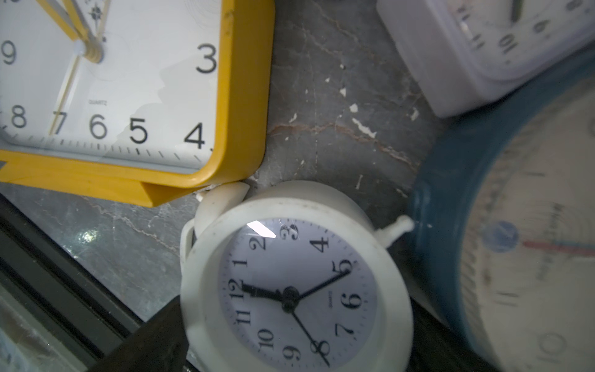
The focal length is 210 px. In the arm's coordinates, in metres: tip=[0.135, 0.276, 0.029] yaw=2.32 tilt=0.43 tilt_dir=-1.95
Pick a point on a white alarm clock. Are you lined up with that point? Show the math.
White alarm clock: pixel (296, 297)
Going straight down, the gripper lands at: (292, 303)
Offset right in the image ≈ 0.004 m
Offset up in the image ≈ 0.010 m
Image right, in the arm's axes = (cos(yaw), sin(yaw)) = (cos(2.32), sin(2.32)) = (-0.681, 0.732)
Image up, in the arm's axes = (-sin(yaw), cos(yaw)) = (-0.732, -0.681)
Move = offset right × image right + offset up × image up = 0.004 × (-0.681, 0.732) + 0.010 × (-0.732, -0.681) = (-0.010, -0.004) m
Target = tip + move = (0.135, 0.276) + (-0.010, -0.004) = (0.125, 0.272) m
Distance to move = √((-0.010)² + (-0.004)²) = 0.011 m
Lined up (within 0.02 m)? 0.011 < 0.02, so yes
